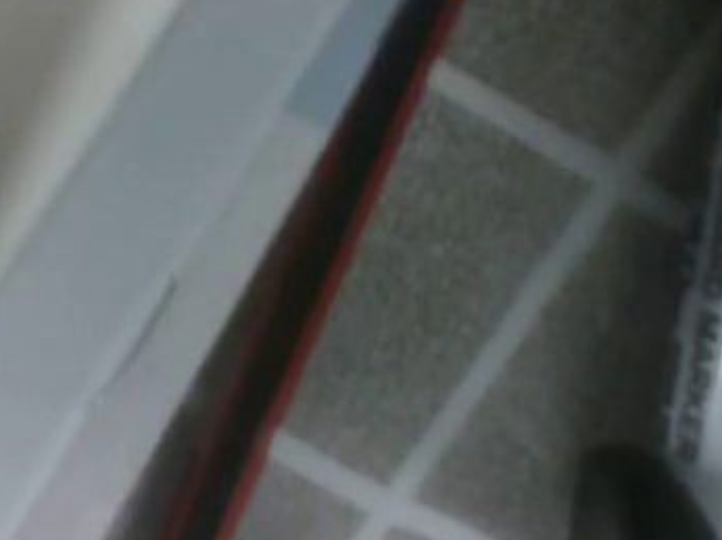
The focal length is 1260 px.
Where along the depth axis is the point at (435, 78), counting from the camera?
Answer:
115 millimetres
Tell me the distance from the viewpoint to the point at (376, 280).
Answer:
120 millimetres
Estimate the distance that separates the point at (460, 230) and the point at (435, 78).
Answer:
14 millimetres
